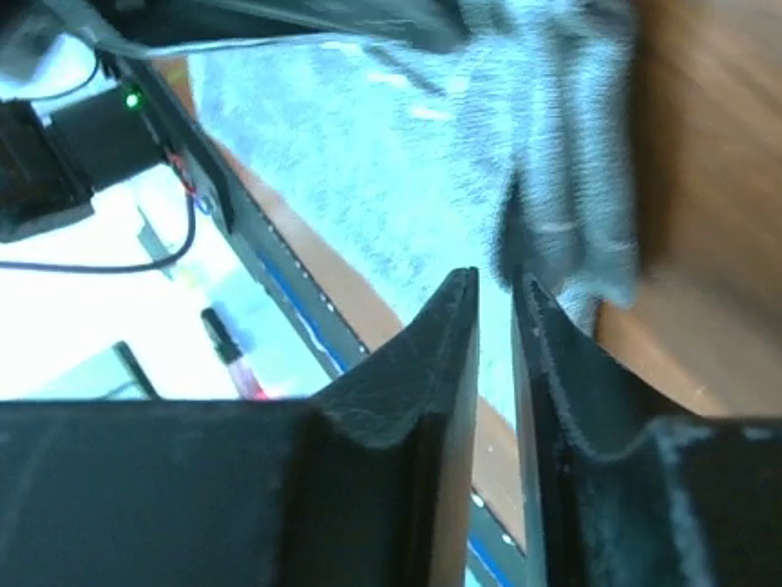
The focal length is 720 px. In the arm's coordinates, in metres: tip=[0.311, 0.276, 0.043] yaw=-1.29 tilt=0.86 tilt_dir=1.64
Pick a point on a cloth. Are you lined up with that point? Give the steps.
Cloth: at (482, 154)
Spot straight below the gripper: (519, 262)
Gap right in the picture ≈ -0.023 m
Gap up in the picture ≈ 0.012 m
Picture right, in the arm's axes = (cos(yaw), sin(yaw)) = (cos(-1.29), sin(-1.29)) = (0.277, -0.961)
Picture up, in the arm's axes = (-sin(yaw), cos(yaw)) = (0.961, 0.277)
Move = gap right · picture right + gap up · picture up = -0.023 · (0.277, -0.961) + 0.012 · (0.961, 0.277) = (0.005, 0.025) m
New position = tip + move = (0.311, 0.276) + (0.005, 0.025) = (0.316, 0.301) m
Length of the move = √(0.005² + 0.025²) = 0.025 m
Lined up (within 0.02 m)? 0.025 ≥ 0.02, so no
